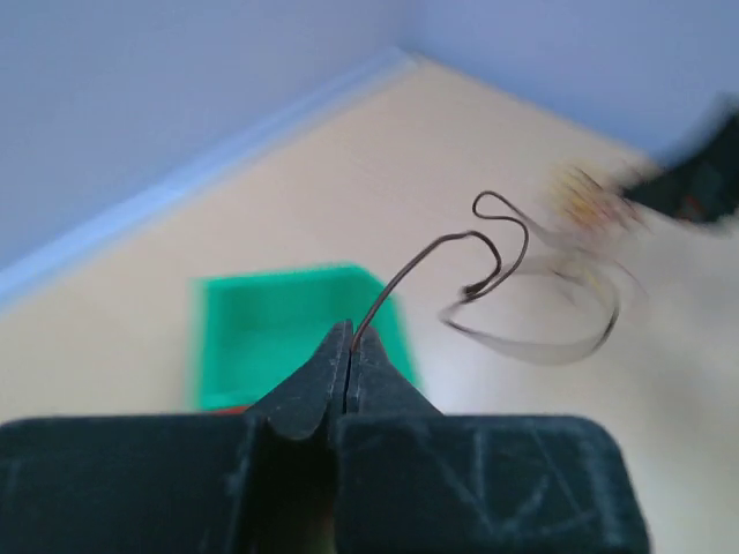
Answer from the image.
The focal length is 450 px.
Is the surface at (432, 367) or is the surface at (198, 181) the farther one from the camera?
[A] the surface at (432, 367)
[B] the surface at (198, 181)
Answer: [B]
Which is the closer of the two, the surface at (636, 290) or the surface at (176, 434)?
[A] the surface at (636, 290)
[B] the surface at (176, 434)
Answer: [B]
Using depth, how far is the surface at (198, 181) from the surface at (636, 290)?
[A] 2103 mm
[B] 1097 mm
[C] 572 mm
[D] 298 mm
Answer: [C]
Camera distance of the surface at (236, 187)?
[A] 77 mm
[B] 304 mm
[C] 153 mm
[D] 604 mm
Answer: [D]
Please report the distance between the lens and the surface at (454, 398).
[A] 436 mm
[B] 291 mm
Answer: [A]
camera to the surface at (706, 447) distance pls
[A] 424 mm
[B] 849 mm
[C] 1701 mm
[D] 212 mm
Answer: [A]
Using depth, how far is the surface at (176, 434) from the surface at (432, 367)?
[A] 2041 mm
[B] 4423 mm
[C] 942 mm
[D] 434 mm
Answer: [D]
